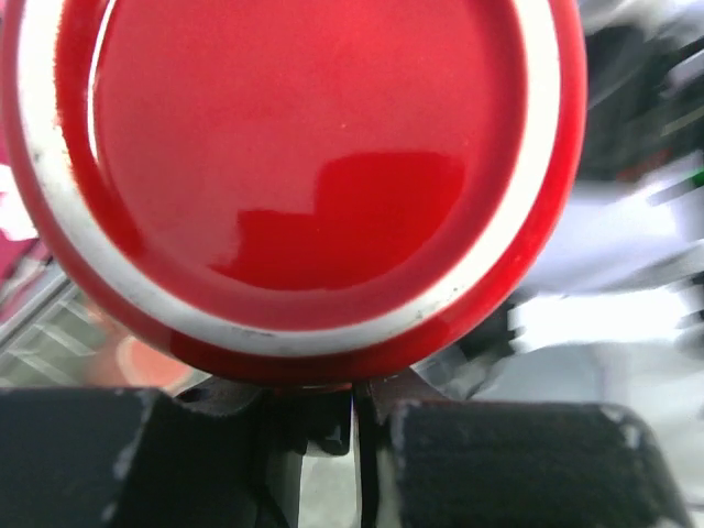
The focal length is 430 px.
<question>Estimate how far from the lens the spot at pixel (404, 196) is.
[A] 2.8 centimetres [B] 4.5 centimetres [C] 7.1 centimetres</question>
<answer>C</answer>
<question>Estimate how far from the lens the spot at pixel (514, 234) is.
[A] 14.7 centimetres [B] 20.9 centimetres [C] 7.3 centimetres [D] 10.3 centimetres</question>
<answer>C</answer>
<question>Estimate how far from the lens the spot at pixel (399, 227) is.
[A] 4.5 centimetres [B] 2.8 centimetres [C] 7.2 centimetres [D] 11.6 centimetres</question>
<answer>C</answer>
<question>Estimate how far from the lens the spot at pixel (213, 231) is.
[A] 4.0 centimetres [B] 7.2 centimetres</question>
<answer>B</answer>
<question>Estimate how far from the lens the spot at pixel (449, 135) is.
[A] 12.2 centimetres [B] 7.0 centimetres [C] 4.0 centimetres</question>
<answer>B</answer>
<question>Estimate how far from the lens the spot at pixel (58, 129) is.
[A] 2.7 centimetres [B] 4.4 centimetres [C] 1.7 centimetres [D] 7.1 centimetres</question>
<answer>D</answer>
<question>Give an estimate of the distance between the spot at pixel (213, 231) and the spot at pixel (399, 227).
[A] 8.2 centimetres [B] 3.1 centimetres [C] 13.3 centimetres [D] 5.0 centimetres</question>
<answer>B</answer>
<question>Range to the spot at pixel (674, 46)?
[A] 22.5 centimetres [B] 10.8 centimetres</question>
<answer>A</answer>
